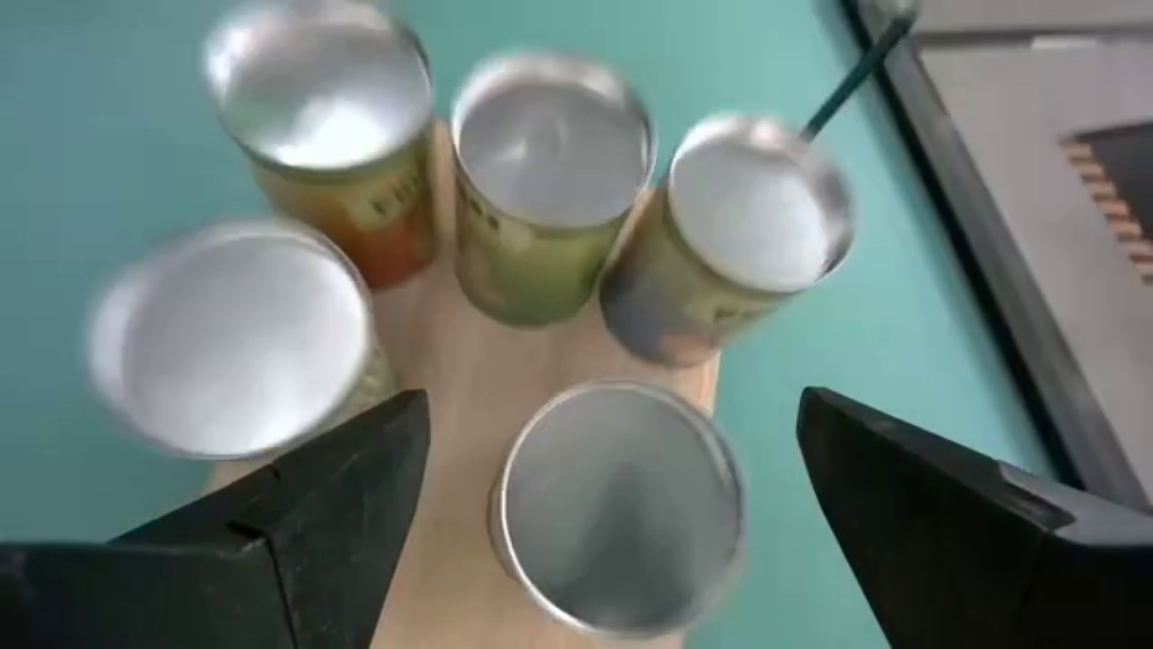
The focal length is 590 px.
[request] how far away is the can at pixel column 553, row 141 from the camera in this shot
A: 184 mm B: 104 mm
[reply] A: 184 mm
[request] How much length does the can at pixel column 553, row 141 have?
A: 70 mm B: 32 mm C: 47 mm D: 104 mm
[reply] D: 104 mm
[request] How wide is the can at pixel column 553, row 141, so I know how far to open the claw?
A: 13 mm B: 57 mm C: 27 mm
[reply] B: 57 mm
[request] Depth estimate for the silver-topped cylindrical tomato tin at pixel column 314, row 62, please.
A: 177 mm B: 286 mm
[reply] A: 177 mm
